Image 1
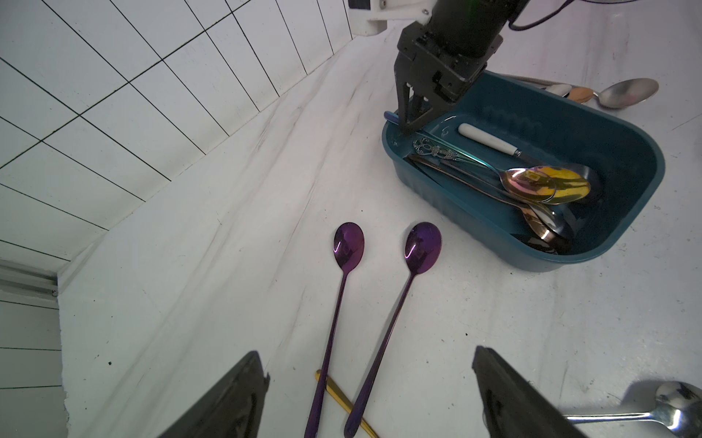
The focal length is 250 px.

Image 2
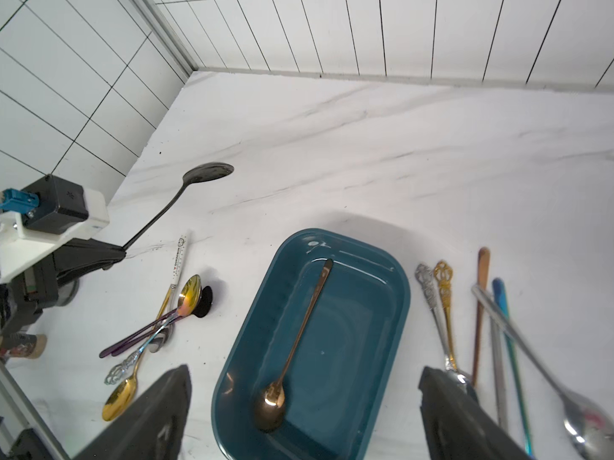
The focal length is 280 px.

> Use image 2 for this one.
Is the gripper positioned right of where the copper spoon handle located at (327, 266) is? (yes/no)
No.
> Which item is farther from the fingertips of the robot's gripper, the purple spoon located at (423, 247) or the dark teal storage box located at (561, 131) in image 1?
dark teal storage box
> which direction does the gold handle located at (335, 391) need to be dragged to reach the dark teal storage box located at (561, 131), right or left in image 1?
right
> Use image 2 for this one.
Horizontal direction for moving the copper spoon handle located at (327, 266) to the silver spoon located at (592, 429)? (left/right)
right
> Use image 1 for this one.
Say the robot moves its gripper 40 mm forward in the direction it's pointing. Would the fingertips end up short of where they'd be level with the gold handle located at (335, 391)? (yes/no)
Yes.
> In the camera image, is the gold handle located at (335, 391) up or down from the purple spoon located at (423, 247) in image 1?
down
